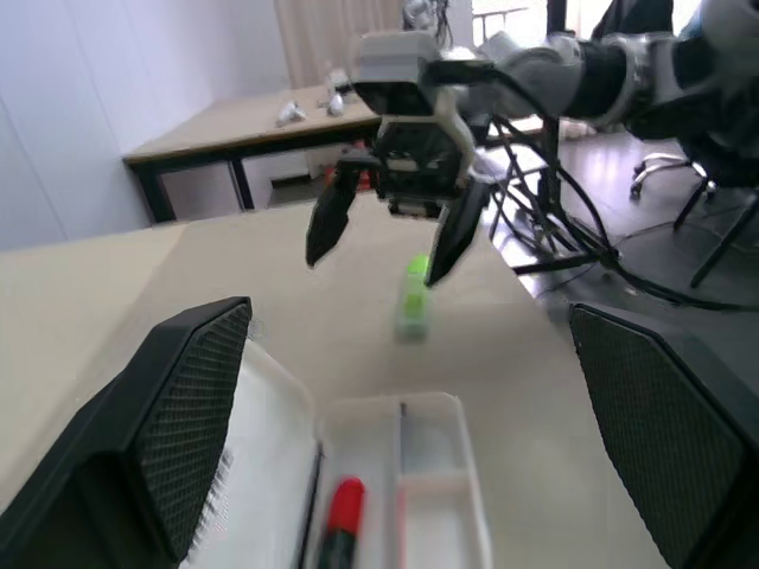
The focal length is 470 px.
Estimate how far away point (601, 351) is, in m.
0.089
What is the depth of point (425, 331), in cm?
37.7
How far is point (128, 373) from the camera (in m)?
0.066
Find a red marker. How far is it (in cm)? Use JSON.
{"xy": [344, 522], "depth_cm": 22.3}
